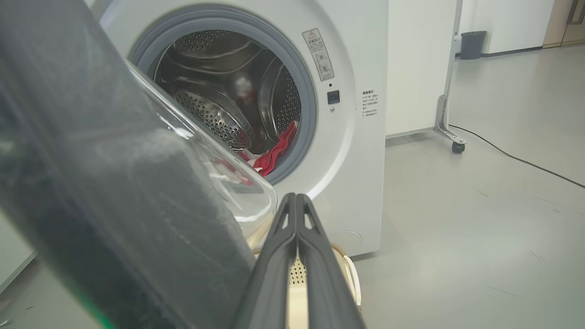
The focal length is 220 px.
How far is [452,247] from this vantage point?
0.625 metres

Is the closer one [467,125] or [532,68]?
[467,125]

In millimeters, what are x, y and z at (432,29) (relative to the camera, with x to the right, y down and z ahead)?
(566, -600, 874)

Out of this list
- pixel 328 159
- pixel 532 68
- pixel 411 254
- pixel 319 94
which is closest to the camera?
pixel 319 94

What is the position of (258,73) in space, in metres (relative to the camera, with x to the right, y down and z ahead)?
(-0.098, -0.301, 0.647)

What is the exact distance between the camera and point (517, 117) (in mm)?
1244

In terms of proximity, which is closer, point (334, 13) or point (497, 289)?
point (334, 13)

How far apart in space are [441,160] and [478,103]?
2.930 feet

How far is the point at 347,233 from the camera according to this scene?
560 millimetres

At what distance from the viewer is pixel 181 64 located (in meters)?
0.612

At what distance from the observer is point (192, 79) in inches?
24.97

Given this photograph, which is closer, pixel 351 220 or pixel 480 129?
pixel 351 220

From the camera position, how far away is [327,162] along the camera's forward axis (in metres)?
0.462

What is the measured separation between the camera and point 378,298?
54.5 centimetres

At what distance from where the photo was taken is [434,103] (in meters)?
1.063

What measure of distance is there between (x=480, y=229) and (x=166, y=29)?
0.910 m

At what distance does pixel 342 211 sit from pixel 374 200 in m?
0.078

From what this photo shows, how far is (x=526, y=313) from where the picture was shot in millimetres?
454

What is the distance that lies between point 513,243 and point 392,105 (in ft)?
2.298

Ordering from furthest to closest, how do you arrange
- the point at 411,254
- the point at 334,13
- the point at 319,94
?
the point at 411,254, the point at 319,94, the point at 334,13

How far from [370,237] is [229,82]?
585mm

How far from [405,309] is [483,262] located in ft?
0.864

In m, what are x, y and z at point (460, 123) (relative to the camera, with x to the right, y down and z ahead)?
(0.979, -0.315, 1.278)
